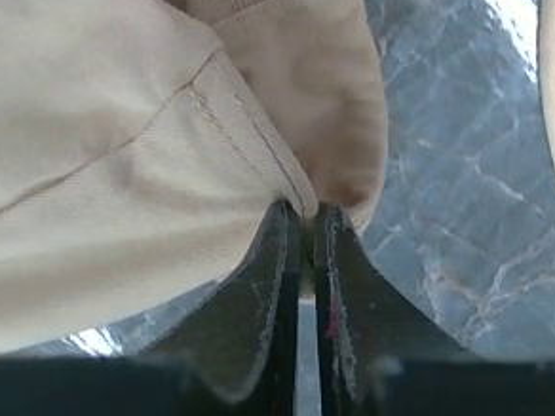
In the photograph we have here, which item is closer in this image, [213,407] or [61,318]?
[213,407]

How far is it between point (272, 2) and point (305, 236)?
0.234ft

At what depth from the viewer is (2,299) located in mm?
212

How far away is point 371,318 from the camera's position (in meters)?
0.09

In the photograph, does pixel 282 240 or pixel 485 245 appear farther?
pixel 485 245

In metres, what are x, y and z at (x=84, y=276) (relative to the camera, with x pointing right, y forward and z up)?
(-0.051, 0.205, -0.018)

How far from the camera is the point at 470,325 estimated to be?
0.25m

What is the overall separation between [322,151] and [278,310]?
0.305ft

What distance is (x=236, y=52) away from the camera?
0.574ft

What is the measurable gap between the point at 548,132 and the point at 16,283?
0.516 ft

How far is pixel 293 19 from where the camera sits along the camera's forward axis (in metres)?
0.17

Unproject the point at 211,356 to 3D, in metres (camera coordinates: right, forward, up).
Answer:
(-0.006, 0.077, -0.015)

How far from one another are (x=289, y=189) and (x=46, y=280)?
80 mm

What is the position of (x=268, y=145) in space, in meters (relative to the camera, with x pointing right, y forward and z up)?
(-0.002, 0.167, 0.014)

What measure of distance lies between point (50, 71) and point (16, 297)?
0.213ft

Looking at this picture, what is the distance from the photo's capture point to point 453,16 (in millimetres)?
203

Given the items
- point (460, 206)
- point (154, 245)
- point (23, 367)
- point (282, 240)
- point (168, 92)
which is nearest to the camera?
point (23, 367)

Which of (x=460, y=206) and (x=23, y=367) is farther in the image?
(x=460, y=206)

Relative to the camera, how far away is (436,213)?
235mm

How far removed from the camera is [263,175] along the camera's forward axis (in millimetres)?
171

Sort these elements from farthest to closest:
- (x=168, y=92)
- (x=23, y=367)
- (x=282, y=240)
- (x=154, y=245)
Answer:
(x=154, y=245) → (x=168, y=92) → (x=282, y=240) → (x=23, y=367)

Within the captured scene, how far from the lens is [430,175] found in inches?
8.98

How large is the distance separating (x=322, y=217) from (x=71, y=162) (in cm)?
8.6
